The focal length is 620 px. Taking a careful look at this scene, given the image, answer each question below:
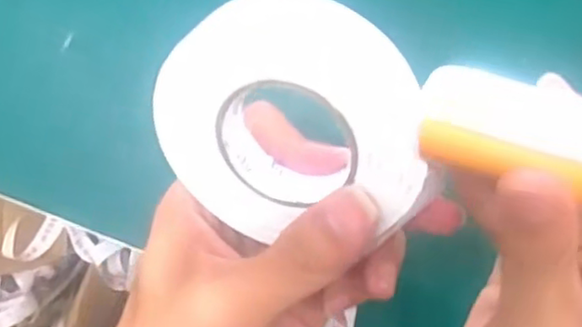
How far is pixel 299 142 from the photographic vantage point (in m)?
0.210

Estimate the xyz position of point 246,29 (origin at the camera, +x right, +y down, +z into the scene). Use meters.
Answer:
(-0.010, -0.035, 0.178)

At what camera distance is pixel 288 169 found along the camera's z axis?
0.211 metres

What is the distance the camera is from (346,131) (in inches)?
7.00

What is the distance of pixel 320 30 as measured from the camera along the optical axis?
0.580 feet

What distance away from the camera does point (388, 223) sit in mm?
187

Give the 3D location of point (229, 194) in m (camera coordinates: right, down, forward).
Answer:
(-0.018, 0.010, 0.204)

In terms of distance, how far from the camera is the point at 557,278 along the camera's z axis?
16.1cm

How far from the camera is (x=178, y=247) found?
0.211m

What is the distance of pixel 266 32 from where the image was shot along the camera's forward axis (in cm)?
17.8

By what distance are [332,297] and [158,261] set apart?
59 millimetres

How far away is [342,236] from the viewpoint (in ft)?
0.606

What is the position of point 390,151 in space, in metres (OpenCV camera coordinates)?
(0.029, -0.003, 0.178)
